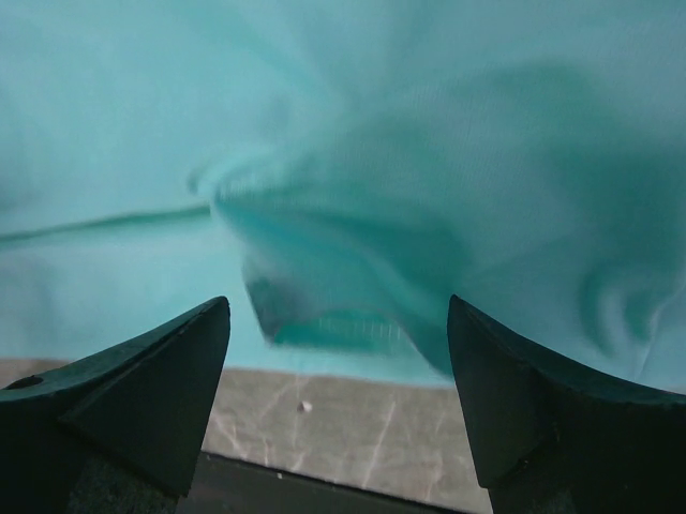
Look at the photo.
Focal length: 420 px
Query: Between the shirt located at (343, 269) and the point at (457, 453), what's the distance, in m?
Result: About 0.125 meters apart.
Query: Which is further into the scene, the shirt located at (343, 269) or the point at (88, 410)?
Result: My answer is the shirt located at (343, 269).
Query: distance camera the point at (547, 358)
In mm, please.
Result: Estimated at 89 millimeters.
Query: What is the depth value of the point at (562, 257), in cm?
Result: Looks like 13.6 centimeters.
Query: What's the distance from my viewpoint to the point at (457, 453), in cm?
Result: Looks like 21.6 centimeters.
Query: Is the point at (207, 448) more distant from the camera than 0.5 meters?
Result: no
